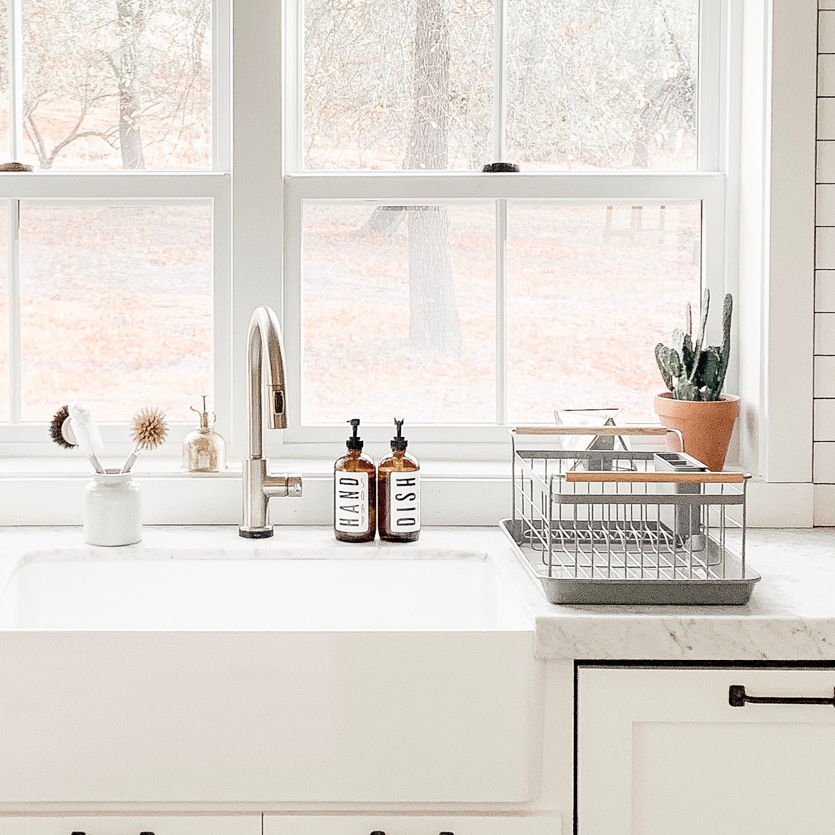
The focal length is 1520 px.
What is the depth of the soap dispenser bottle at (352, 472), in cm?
267.2
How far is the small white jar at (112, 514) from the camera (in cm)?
266.4
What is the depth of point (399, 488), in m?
2.68
